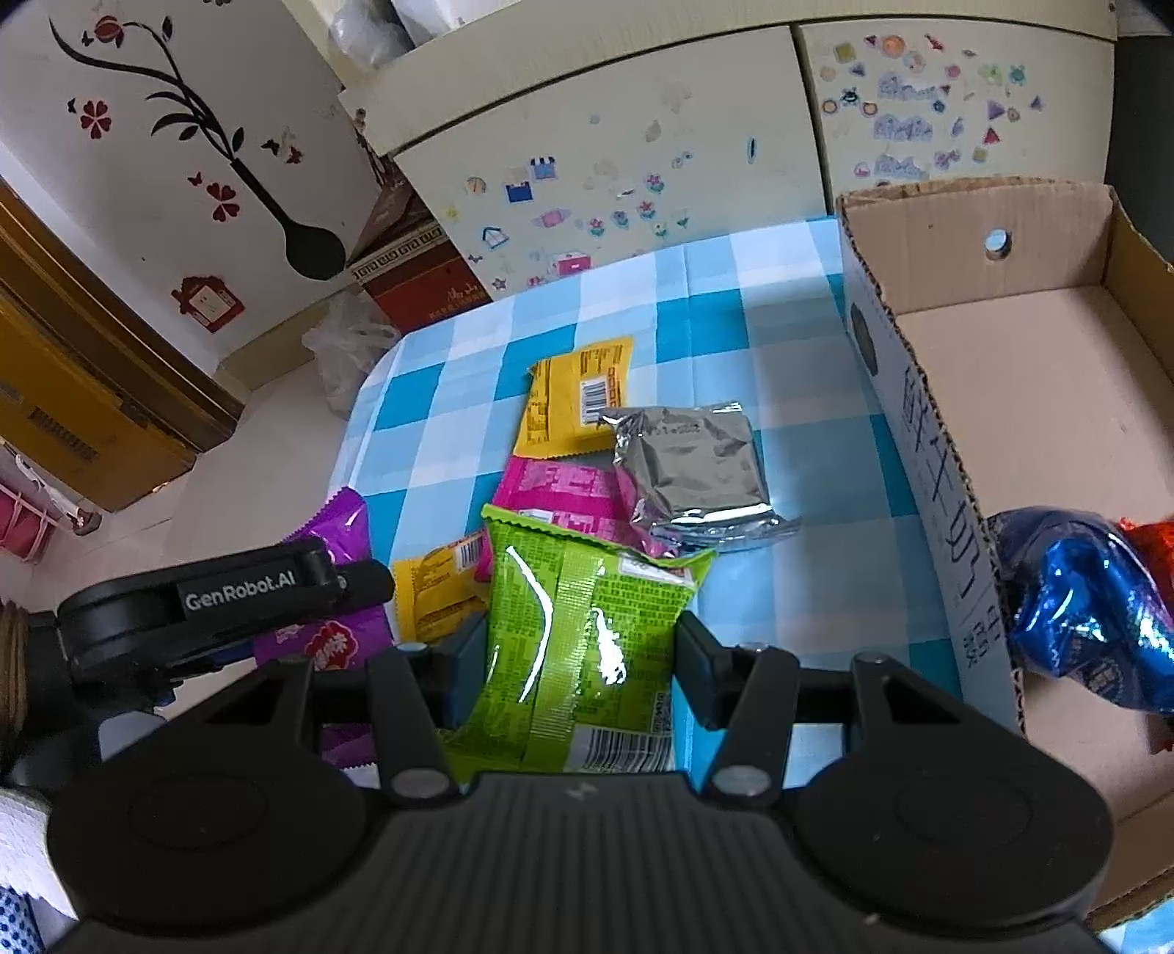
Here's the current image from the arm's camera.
Prompt: If we keep only the pixel columns to the left of the silver foil packet at (687, 465)'s center, is the purple packet at (348, 641)'s center kept?
A) no
B) yes
Response: B)

Prompt: Suppose a laser rangefinder on the camera measures both. Which reflection returns sooner, the silver foil packet at (687, 465) or the green packet at (585, 614)?
A) the silver foil packet
B) the green packet
Response: B)

Prompt: If the gripper drifted off the purple packet at (348, 641) and ended up over the silver foil packet at (687, 465), which way did it drift, right or left?
A) left
B) right
Response: B)

Prompt: Which wording, farther from or closer to, turns 'the green packet at (585, 614) is ___ the lens than the silver foil packet at (687, 465)' into a correct statement?
A) closer to
B) farther from
Response: A)

Prompt: Suppose a robot drags the cardboard box at (1021, 365) a little to the left. Relative to the image, is that away from the centre or toward the centre?
A) away from the centre
B) toward the centre
Response: B)

Prompt: Would a person facing the camera need to reach to their left to get the cardboard box at (1021, 365)?
A) yes
B) no
Response: A)

